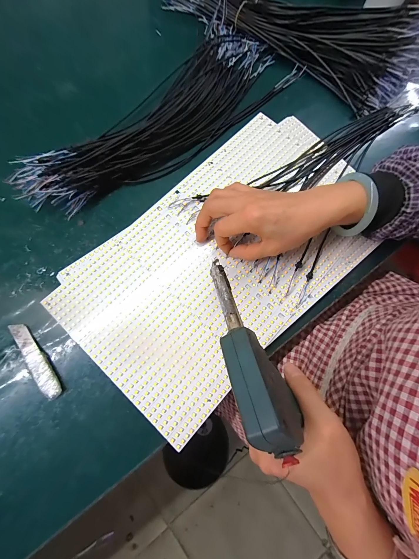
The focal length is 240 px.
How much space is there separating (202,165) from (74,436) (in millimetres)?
382

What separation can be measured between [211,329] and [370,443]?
0.18 meters

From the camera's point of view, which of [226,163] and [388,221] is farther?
[226,163]

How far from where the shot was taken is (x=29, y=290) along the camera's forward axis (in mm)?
310

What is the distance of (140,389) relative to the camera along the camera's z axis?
0.27 meters

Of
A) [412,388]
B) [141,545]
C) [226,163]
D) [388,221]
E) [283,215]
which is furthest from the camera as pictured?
[141,545]

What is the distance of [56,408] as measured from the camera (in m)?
0.27

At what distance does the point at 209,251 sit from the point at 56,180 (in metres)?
0.22

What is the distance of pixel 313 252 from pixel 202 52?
15.65 inches

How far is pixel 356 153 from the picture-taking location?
36.5 centimetres

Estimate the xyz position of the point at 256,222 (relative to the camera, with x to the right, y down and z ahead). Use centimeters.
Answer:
(4.8, -5.8, 24.0)

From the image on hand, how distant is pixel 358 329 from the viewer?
0.34 m

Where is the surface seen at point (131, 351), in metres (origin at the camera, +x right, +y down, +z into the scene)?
(-0.091, 0.084, 0.276)

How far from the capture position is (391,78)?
14.89 inches

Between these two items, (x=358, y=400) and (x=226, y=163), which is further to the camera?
(x=226, y=163)

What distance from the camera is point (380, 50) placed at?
1.225 feet

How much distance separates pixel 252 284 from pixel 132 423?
21.8 cm

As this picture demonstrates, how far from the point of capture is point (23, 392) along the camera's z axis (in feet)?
0.92

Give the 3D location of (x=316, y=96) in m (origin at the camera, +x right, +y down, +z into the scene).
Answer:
(0.190, -0.324, 0.417)

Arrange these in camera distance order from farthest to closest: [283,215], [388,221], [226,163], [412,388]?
[226,163] > [388,221] > [283,215] > [412,388]

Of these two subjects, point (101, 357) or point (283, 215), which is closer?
point (283, 215)

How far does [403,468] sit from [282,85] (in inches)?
21.01

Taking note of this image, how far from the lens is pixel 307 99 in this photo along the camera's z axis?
41.5cm
